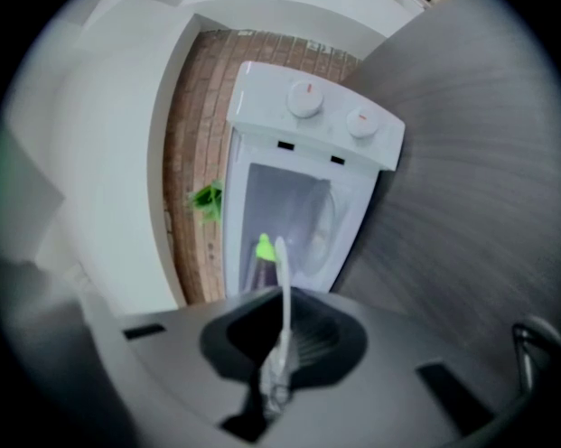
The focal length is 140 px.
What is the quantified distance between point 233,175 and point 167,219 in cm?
65.9

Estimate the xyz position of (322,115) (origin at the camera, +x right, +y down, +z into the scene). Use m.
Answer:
(0.046, -0.124, 0.126)

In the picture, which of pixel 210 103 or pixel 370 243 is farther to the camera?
pixel 210 103

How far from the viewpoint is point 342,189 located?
234 mm

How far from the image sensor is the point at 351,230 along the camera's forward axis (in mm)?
229

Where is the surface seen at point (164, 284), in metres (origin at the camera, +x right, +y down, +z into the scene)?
(-0.642, 0.333, 0.593)

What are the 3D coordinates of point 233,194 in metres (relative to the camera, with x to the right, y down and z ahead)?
(-0.067, -0.042, 0.187)

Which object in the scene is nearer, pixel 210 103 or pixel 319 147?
pixel 319 147

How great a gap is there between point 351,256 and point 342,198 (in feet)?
0.391

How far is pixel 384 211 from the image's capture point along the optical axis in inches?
7.40

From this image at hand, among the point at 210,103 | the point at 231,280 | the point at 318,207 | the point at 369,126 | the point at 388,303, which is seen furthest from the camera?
the point at 210,103

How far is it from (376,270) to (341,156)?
186 millimetres

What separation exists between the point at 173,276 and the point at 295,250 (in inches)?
28.60

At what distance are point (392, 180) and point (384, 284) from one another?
0.164 meters

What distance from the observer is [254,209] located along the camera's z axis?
0.454 m

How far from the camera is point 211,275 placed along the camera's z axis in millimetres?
740

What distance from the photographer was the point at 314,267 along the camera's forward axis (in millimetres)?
305

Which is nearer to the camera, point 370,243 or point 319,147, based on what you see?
point 319,147

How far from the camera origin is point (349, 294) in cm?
23.7

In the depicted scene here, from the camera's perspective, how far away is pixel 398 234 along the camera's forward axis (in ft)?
0.513

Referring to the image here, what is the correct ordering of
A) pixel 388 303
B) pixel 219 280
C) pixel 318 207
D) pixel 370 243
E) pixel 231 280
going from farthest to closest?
pixel 219 280, pixel 318 207, pixel 231 280, pixel 370 243, pixel 388 303

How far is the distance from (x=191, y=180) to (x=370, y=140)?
0.645 m

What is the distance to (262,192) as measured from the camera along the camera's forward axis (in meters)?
0.437
